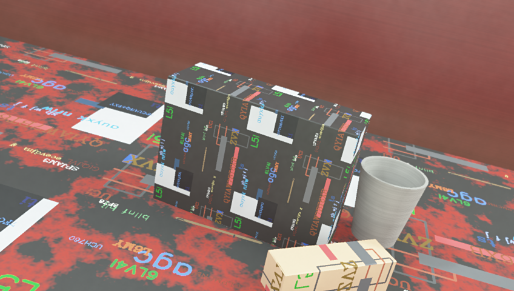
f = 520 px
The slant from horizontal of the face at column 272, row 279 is 90°.
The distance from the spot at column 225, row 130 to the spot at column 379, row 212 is 176 mm.
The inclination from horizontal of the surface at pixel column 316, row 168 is 90°.
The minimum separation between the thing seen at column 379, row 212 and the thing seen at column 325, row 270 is 37 mm.
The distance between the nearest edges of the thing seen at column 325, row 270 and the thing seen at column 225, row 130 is 14 mm.
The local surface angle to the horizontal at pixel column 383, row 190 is 82°.
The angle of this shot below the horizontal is 24°.
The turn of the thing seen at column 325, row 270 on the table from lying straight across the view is 23°.
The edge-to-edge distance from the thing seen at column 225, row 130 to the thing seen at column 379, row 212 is 7 mm.
